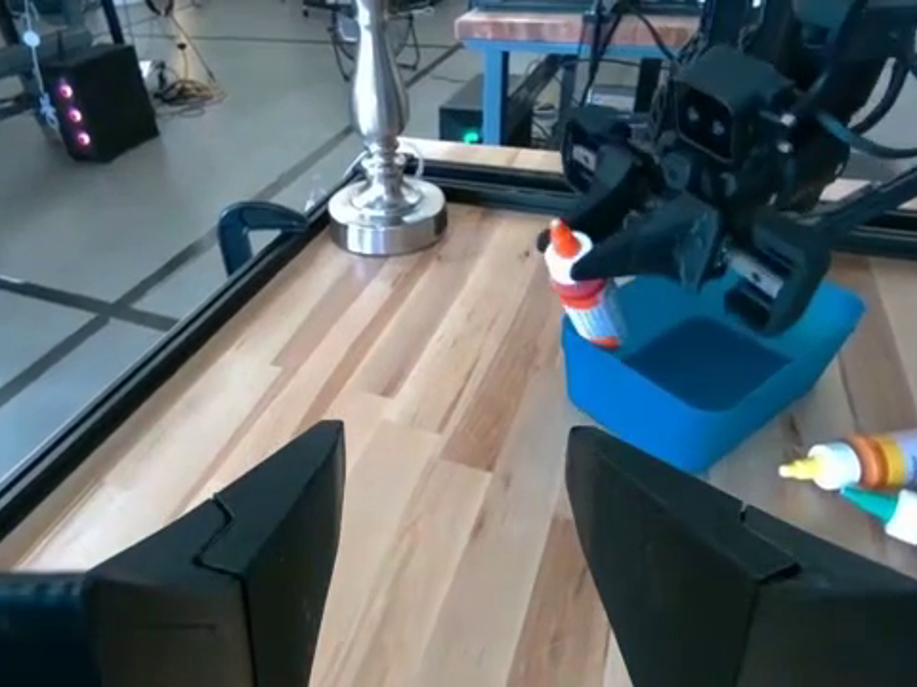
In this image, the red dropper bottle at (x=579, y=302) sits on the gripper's right.
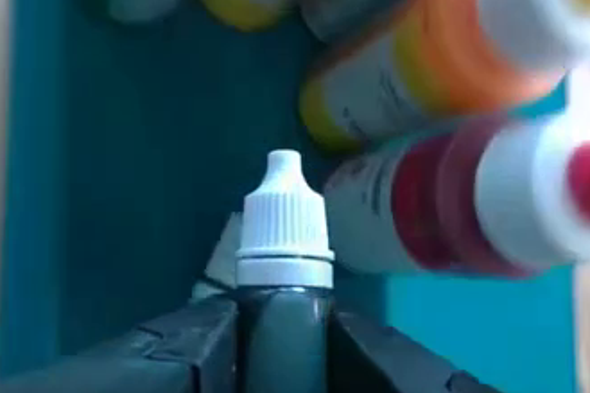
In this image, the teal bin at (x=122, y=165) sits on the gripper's left.
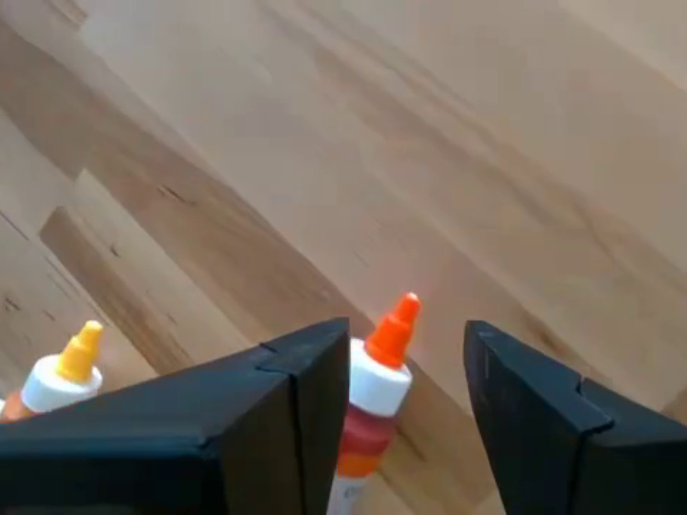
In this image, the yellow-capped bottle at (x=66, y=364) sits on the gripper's left.
